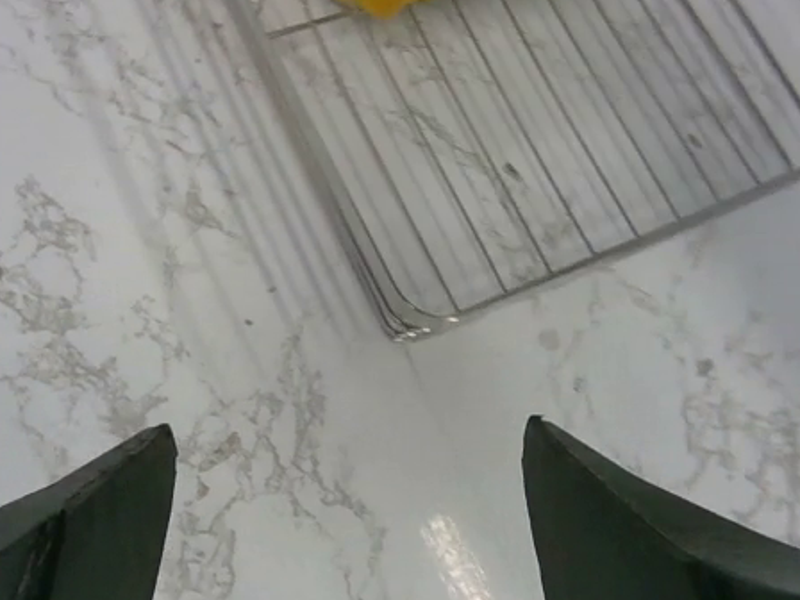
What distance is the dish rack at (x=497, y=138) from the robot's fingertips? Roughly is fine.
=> roughly 0.33 m
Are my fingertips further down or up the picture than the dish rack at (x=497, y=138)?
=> down
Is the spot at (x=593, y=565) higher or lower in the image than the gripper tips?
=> lower
